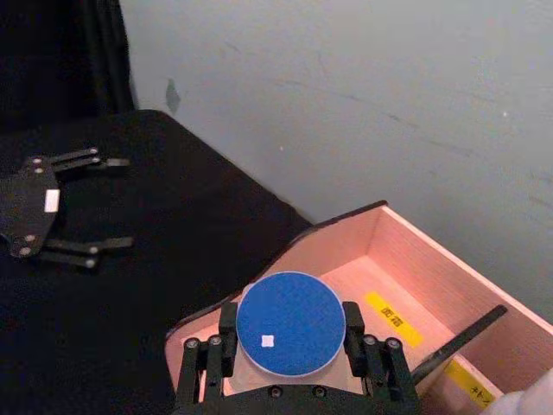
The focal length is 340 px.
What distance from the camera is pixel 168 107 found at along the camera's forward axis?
2.377 feet

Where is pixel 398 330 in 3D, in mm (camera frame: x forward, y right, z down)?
(244, 89, 89)

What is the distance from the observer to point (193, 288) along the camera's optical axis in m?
0.367

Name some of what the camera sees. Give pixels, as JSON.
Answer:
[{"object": "watermelon frost", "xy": [290, 322]}]

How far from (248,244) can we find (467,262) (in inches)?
9.48

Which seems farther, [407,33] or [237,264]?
[237,264]

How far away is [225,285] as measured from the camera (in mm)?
374

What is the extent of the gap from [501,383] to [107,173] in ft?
1.100

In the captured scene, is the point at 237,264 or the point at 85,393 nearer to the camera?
the point at 85,393

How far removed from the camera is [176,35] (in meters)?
0.587

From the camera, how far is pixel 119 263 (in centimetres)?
38.8

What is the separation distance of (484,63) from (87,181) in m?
0.516

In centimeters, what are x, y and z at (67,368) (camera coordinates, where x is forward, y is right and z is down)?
(28.9, -17.7, 13.8)

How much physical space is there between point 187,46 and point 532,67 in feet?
1.652

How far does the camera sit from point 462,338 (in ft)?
0.611

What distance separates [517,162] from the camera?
0.825 ft

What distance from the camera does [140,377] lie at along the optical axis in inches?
11.33

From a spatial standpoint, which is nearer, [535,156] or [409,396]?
[409,396]
